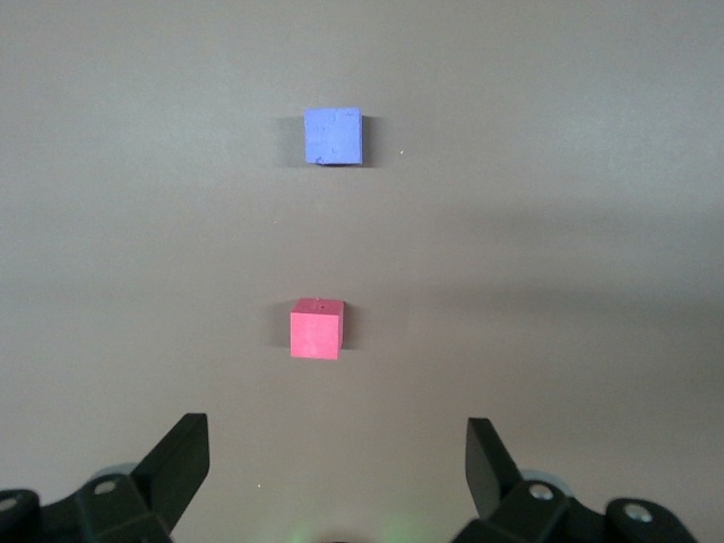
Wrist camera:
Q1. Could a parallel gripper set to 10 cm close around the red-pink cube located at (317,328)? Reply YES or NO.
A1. YES

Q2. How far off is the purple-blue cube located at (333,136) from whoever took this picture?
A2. From the lens, the purple-blue cube located at (333,136) is about 48.6 cm away.

